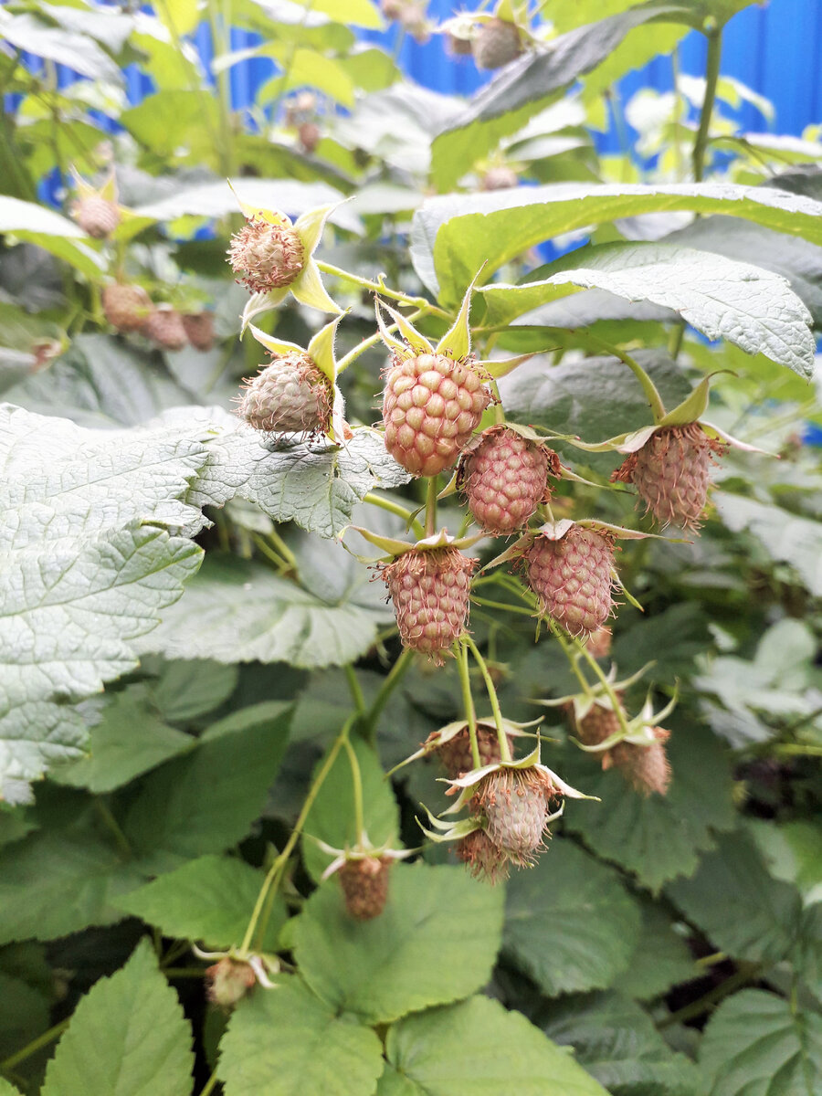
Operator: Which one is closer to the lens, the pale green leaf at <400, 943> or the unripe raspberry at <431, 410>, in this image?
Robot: unripe raspberry
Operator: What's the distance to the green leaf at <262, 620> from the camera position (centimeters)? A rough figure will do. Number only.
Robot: 19
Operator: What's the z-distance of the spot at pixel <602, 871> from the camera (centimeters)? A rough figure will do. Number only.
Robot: 24
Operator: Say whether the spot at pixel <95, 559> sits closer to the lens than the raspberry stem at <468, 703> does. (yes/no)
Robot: Yes
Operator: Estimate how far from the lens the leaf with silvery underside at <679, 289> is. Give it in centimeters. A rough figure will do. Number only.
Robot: 15
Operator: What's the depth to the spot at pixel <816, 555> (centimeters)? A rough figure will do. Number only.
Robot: 25
